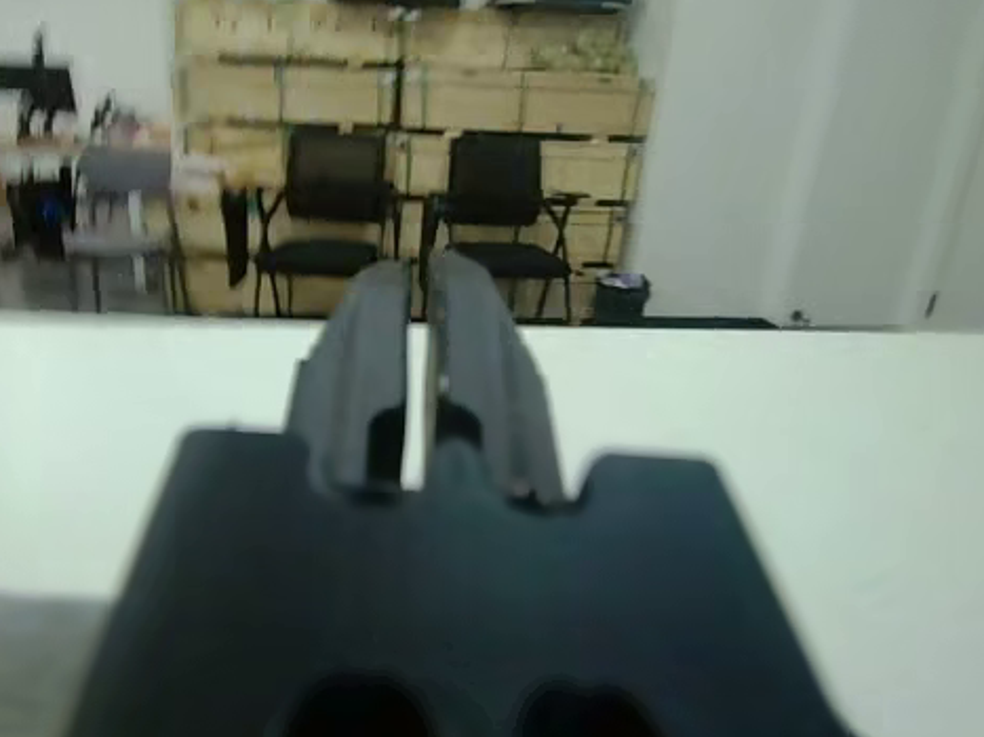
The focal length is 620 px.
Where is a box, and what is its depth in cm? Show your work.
Pixel: (441, 97)
Edges: (402, 96), (520, 103)
Apparent size = sqrt((520 - 402)^2 + (103 - 96)^2) = 118 px
Physical size ≈ 53.0 cm
Depth = focal length * physical size / apparent size = 620 * 53.0 / 118 = 278.5 cm
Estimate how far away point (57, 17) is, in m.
4.01
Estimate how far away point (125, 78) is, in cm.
409.3
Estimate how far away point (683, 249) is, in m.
2.79
